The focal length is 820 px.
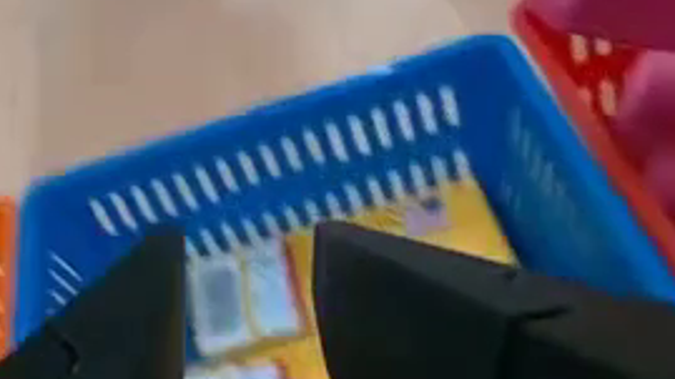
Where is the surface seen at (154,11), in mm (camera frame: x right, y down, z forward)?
(-90, -88, 390)

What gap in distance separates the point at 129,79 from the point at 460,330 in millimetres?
313

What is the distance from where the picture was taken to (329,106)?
24.8 centimetres

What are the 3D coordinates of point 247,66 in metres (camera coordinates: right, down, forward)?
(-0.039, -0.053, 0.350)

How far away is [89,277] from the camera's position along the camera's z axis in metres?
0.256

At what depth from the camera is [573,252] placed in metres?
0.222

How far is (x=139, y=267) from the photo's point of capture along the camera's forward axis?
0.286ft

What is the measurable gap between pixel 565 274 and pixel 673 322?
0.165 m

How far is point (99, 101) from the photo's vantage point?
1.164 ft

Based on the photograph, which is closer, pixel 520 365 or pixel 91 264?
pixel 520 365

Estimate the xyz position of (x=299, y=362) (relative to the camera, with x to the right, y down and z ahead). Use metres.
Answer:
(-0.011, 0.046, 0.223)

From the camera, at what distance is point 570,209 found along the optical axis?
22.0 cm

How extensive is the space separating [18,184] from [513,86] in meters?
0.208

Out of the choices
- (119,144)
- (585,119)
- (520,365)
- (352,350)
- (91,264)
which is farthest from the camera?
(119,144)

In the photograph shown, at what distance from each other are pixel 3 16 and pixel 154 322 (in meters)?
0.400

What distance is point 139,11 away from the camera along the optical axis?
1.290 feet

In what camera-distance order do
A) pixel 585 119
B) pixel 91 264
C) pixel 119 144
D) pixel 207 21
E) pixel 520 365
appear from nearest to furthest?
pixel 520 365 < pixel 585 119 < pixel 91 264 < pixel 119 144 < pixel 207 21

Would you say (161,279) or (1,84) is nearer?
(161,279)

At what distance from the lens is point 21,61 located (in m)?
0.389

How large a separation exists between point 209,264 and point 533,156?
0.344 feet

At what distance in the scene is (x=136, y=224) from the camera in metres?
0.258

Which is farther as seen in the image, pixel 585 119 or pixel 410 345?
pixel 585 119

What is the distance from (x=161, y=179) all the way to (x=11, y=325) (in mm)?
65
